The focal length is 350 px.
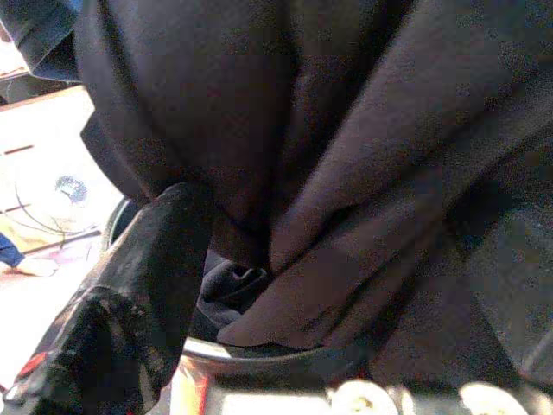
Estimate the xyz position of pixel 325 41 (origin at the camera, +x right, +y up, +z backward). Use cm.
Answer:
(0.9, 3.0, -6.5)

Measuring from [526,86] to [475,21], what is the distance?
0.71 inches

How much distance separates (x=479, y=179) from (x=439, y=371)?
0.244 ft

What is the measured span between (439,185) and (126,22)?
74mm

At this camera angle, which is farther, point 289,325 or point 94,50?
point 289,325

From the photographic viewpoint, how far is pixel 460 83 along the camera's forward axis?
0.060m

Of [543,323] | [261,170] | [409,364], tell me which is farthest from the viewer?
[409,364]

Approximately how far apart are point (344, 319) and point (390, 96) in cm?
9.1

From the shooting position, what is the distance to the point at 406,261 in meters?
0.097

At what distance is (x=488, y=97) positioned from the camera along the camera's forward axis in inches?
2.44

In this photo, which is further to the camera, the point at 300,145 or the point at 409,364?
the point at 409,364

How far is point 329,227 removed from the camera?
92mm

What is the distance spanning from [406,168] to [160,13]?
5.8 cm

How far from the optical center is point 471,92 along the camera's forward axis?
0.061 metres

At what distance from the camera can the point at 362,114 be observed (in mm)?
67

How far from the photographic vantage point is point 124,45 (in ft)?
0.245

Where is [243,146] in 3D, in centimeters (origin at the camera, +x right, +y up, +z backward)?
(-0.8, 1.4, -8.5)

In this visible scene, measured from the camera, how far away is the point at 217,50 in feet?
0.223

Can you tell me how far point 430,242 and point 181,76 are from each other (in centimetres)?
7.5

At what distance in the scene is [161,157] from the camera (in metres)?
0.087

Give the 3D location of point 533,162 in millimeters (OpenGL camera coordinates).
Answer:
(56, 9, -76)

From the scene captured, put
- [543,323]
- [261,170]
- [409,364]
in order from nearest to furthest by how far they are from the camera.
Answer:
[543,323]
[261,170]
[409,364]
